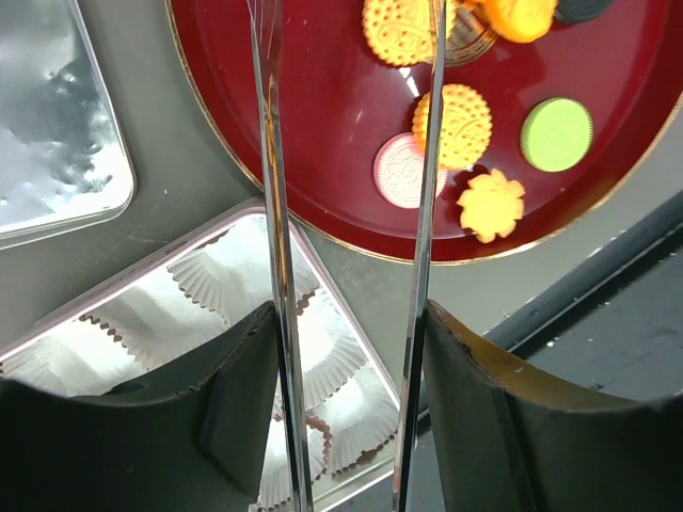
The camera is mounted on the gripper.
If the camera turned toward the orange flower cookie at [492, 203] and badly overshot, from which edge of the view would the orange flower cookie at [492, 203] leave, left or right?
left
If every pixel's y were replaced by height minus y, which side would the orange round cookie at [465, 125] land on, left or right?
right
